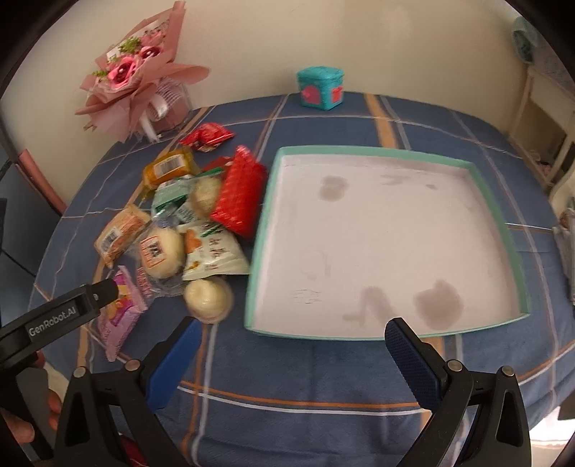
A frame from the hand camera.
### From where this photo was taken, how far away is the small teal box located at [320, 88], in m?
I'd say 0.339 m.

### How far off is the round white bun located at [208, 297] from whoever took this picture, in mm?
About 176 mm from the camera.

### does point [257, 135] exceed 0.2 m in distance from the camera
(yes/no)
Yes

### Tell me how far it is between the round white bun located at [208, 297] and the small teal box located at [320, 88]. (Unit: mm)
It comes to 412 mm.

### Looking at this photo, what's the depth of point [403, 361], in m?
About 0.082 m from the camera.

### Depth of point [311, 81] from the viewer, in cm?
It's roughly 33.5 cm from the lens.

